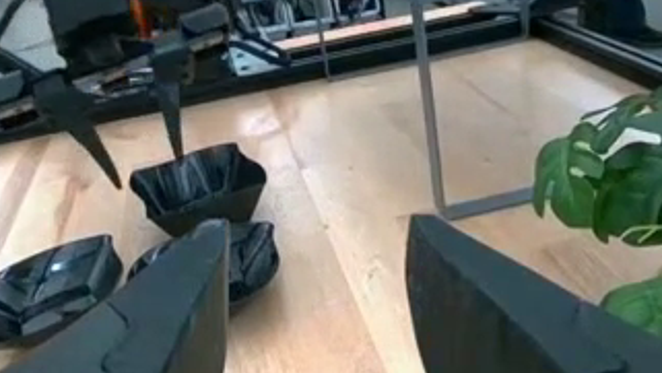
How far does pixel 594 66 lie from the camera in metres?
0.652

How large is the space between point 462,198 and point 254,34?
36.2 cm

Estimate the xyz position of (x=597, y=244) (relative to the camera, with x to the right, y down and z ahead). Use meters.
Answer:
(0.150, 0.032, 0.408)

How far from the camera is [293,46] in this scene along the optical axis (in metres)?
0.751

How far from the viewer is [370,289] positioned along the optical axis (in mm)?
393

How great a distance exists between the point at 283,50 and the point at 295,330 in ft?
1.383

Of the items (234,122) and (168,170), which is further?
(234,122)

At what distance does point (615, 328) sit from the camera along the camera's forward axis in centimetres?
7.3

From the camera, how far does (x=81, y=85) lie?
44.6 cm

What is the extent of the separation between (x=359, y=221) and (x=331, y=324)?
0.103m

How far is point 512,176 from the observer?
1.589ft

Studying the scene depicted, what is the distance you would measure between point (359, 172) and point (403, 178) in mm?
35

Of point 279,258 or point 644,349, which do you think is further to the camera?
point 279,258

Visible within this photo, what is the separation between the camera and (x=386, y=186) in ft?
1.627

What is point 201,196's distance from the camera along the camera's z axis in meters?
0.449

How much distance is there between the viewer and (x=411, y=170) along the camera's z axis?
514 millimetres

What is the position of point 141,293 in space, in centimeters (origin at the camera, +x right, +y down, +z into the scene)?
(-2.2, 1.2, 7.5)

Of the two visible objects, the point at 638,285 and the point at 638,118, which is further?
the point at 638,118

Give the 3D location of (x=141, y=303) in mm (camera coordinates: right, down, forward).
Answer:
(-21, 13, 73)

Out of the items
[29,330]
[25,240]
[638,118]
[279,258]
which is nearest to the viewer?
[638,118]

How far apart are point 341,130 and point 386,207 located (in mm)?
143

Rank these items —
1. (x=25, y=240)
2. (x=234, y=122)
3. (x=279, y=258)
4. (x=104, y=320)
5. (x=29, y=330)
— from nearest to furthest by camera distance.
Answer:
1. (x=104, y=320)
2. (x=29, y=330)
3. (x=279, y=258)
4. (x=25, y=240)
5. (x=234, y=122)

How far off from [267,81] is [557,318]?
66.0 cm
